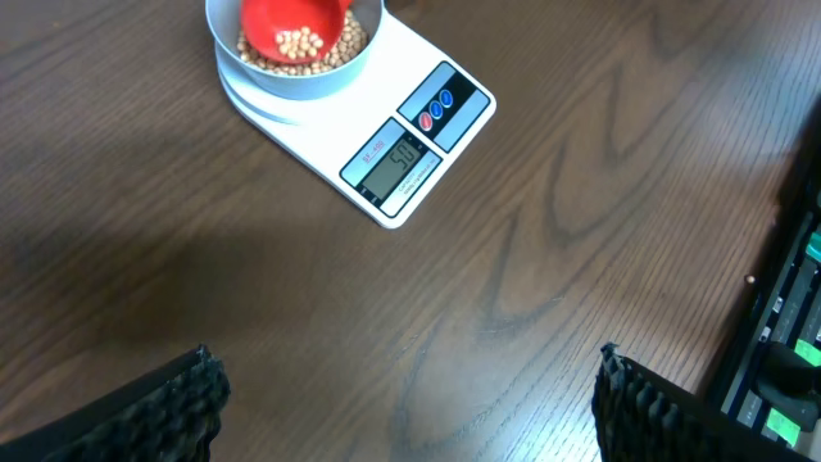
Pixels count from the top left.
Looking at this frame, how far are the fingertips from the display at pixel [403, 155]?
Roughly 259 millimeters.
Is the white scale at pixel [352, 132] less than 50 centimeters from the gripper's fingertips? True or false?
True.
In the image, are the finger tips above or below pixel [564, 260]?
Below.
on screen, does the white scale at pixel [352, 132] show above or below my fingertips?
Above.
